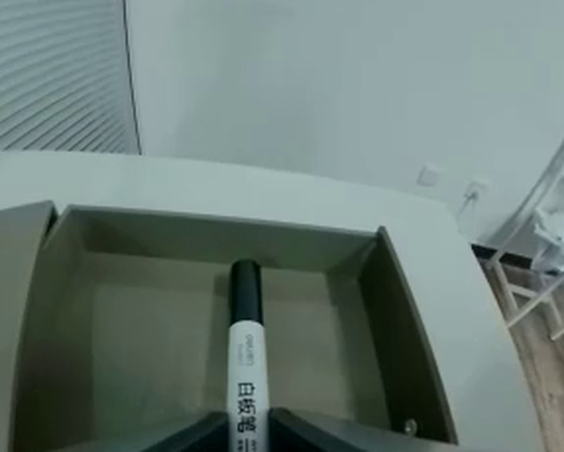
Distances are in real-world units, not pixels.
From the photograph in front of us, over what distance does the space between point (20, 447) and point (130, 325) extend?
78mm

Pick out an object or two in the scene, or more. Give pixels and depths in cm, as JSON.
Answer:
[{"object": "open box", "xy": [132, 340], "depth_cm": 12.3}, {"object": "whiteboard marker", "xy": [242, 360], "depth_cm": 10.9}]

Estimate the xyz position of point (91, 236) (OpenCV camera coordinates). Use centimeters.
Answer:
(-10.8, 0.3, 14.9)

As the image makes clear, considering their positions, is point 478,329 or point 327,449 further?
point 478,329

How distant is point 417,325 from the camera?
119mm

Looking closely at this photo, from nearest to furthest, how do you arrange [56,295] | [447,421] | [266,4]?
1. [447,421]
2. [56,295]
3. [266,4]

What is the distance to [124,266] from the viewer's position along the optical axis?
0.506 ft

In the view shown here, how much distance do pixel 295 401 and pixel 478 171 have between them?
141.4 centimetres

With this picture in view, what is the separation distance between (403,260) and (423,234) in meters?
0.045

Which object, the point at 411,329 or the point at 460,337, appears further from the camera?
the point at 460,337

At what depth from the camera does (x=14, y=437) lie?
5.1 centimetres

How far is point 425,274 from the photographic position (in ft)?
0.662

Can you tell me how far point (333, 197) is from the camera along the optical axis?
0.833ft

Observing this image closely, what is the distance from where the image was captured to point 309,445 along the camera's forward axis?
0.229 feet

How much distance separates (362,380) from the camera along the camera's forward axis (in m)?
0.131

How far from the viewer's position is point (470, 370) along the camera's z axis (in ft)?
0.482

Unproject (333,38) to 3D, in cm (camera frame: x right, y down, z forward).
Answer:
(15.6, -55.8, 83.0)

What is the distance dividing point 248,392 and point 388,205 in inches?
8.14
